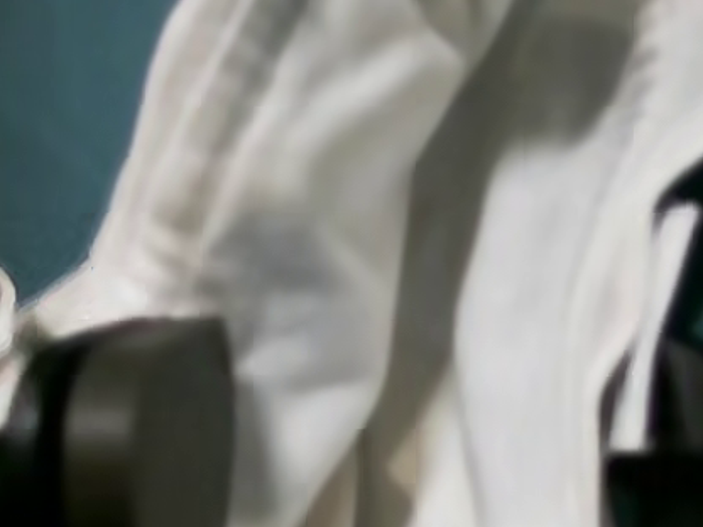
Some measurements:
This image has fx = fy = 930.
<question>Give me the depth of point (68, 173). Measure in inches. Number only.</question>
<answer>13.9</answer>
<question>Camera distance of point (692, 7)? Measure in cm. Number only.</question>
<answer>10.8</answer>
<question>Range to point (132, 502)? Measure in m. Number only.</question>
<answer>0.079</answer>
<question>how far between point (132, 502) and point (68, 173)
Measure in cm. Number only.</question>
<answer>29.1</answer>
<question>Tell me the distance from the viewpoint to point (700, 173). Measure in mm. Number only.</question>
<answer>111</answer>
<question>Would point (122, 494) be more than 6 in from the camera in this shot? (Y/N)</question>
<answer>N</answer>
